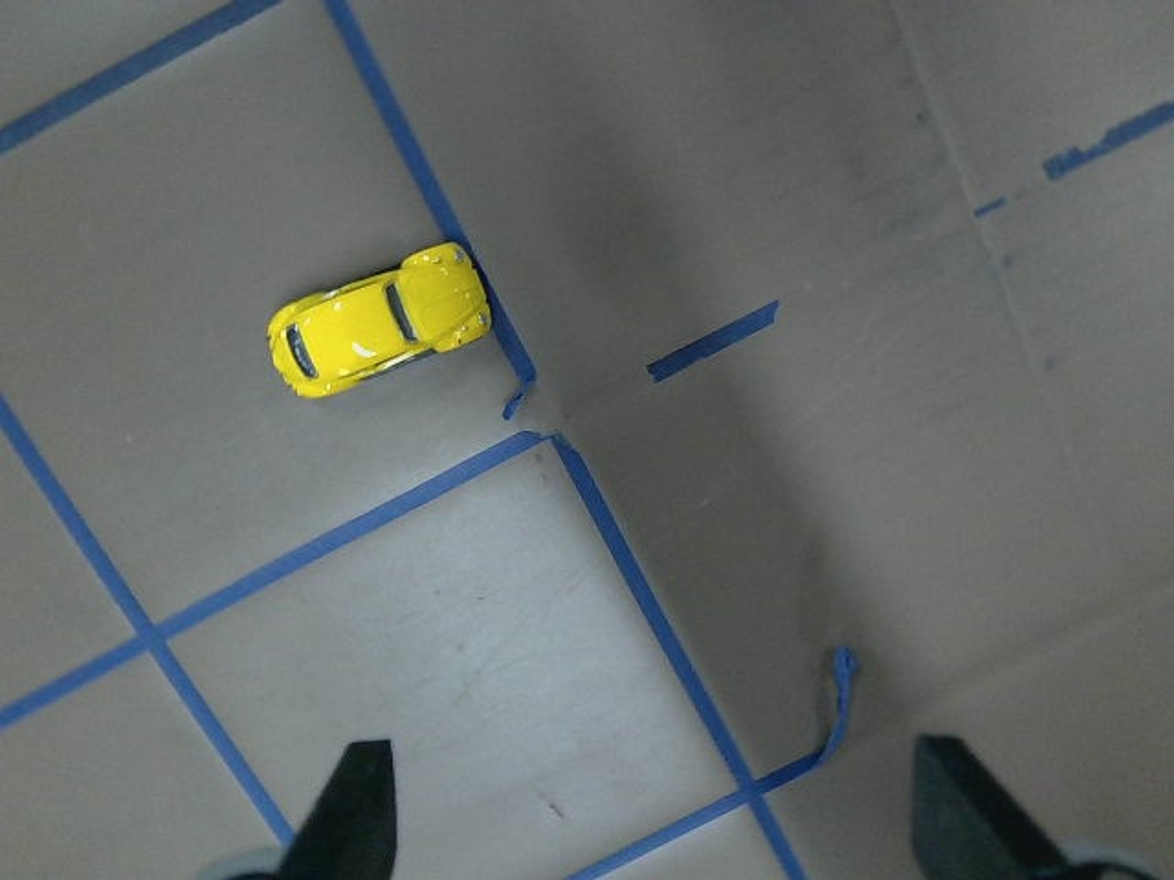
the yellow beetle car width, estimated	4.2 cm
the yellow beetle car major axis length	10.6 cm
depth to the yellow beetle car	39.1 cm
